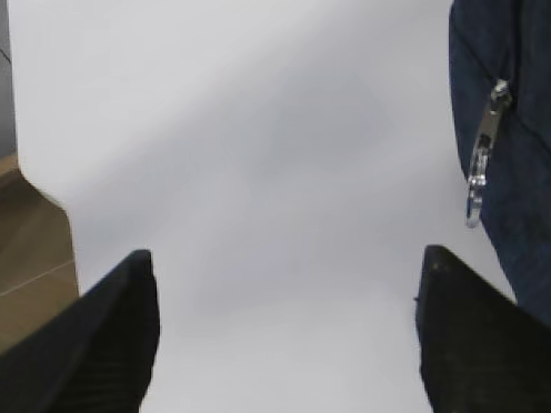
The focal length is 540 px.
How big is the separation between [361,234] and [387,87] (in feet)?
0.30

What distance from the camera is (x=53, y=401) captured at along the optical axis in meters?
0.07

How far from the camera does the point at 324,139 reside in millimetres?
289

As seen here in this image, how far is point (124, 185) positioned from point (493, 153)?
0.666 ft

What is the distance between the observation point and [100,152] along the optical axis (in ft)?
1.06

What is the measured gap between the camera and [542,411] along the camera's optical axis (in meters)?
0.07

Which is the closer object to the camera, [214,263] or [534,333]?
[534,333]

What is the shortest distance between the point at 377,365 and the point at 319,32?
0.21m

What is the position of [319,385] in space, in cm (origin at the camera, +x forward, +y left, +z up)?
(22.1, -1.7, -7.1)

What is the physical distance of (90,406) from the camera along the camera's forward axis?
88mm

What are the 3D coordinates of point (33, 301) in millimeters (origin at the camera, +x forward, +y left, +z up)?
(1342, 575, -224)

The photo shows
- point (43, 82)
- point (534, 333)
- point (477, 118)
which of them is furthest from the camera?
point (43, 82)

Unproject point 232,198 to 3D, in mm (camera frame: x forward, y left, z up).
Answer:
(287, 22, 4)

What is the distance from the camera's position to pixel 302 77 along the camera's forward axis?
32.0 centimetres

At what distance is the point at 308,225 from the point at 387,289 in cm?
5.2

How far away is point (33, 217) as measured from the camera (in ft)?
4.97

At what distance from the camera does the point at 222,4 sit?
381 millimetres

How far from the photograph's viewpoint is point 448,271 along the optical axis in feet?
0.35

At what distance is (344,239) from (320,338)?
49mm

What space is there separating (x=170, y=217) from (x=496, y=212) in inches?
6.45

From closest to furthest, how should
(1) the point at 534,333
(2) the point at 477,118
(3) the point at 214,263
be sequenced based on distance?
(1) the point at 534,333, (2) the point at 477,118, (3) the point at 214,263

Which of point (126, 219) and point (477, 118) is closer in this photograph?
point (477, 118)

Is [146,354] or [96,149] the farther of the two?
[96,149]
